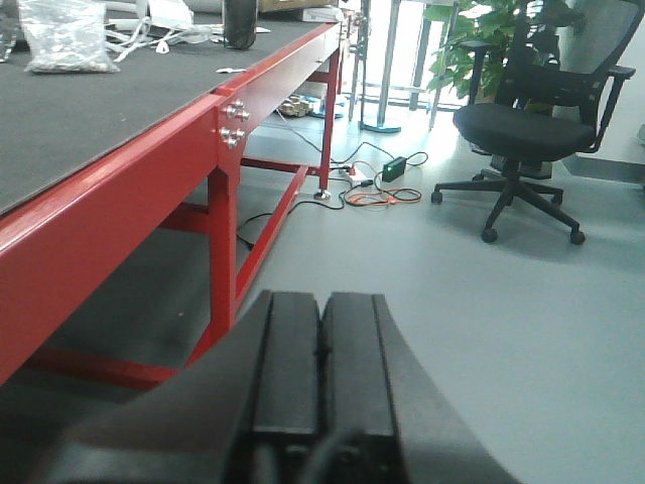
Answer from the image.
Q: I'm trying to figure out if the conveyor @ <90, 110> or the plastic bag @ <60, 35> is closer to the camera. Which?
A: the conveyor
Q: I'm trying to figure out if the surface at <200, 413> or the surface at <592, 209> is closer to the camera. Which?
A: the surface at <200, 413>
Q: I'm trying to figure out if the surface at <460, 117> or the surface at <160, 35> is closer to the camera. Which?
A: the surface at <160, 35>
